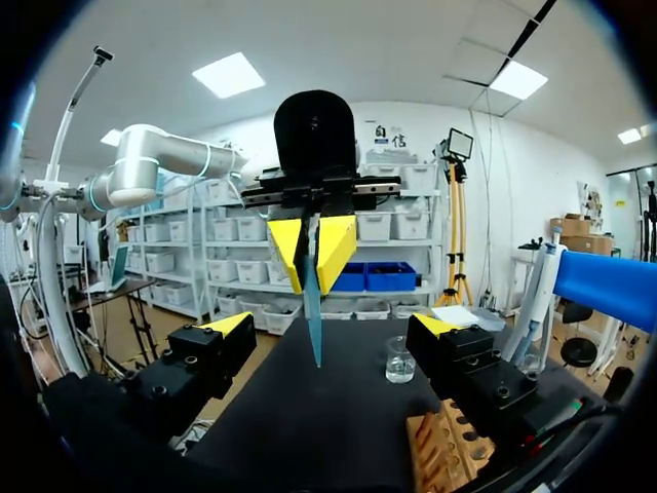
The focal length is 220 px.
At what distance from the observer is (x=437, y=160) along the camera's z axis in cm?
161.8

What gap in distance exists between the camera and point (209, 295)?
206.9 centimetres

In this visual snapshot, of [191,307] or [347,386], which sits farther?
[191,307]

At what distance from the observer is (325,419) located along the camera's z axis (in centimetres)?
26.3

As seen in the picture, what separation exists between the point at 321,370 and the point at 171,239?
8.403 feet

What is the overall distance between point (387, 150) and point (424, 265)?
4.398 ft

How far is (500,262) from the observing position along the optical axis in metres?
2.08

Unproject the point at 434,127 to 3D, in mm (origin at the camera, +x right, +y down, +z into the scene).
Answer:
(1220, -1343, 2140)

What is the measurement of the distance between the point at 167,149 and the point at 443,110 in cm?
286.5

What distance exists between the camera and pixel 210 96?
1825 millimetres

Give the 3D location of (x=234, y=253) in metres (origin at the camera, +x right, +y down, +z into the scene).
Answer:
(-1.207, 0.162, 2.465)

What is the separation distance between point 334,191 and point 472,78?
8.396ft

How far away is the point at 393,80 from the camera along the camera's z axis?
1.78 m

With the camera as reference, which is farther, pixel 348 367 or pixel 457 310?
pixel 457 310

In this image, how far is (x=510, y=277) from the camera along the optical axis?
1.98 meters

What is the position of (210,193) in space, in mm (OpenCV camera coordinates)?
(-1295, -491, 2003)

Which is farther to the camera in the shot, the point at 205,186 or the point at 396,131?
the point at 396,131

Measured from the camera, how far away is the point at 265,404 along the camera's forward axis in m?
0.29

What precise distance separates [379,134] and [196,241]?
8.025 feet

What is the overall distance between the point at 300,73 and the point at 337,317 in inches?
94.86

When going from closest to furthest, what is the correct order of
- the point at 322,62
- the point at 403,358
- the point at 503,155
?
1. the point at 403,358
2. the point at 322,62
3. the point at 503,155

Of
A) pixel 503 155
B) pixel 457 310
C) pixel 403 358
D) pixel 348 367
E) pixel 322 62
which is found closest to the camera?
pixel 403 358

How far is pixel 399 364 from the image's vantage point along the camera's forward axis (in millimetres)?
343
